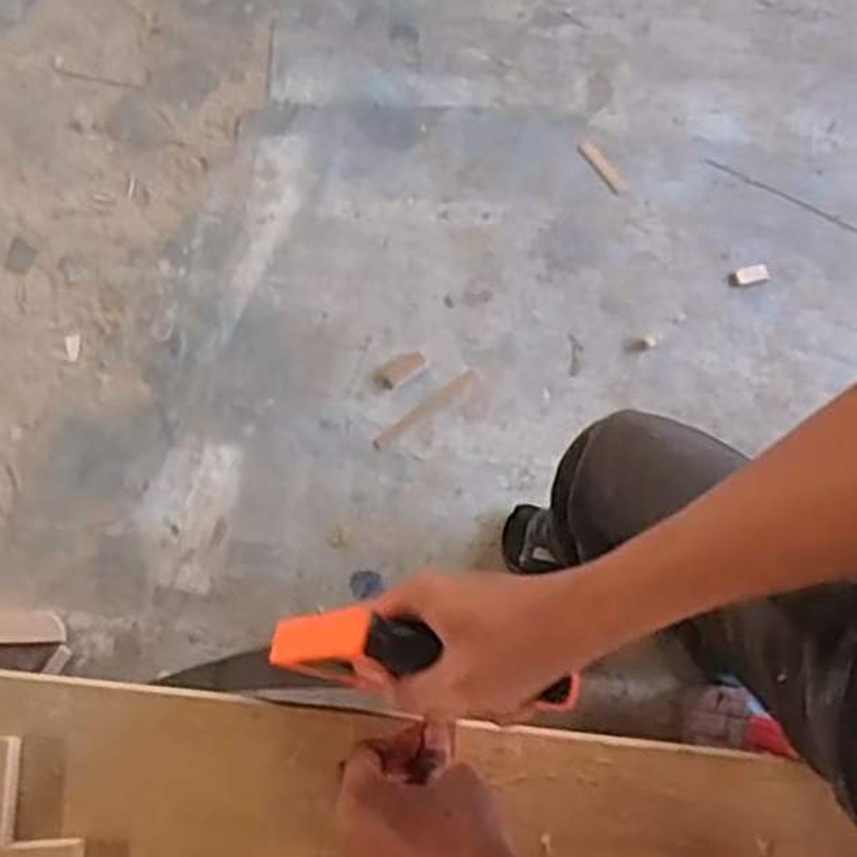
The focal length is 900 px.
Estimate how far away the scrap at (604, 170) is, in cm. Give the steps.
Edges: (581, 141), (623, 193)
Actual size ≈ 11.5 cm
Size in pixels = √((623 - 581)² + (193 - 141)²) = 67 px
Depth = focal length · actual size / size in pixels = 900 · 11.5 / 67 = 154.5 cm
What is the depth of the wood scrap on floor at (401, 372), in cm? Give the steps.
Edges: (378, 382), (424, 356)
Actual size ≈ 8.4 cm
Size in pixels = √((424 - 378)² + (382 - 356)²) = 53 px
Depth = focal length · actual size / size in pixels = 900 · 8.4 / 53 = 142.6 cm
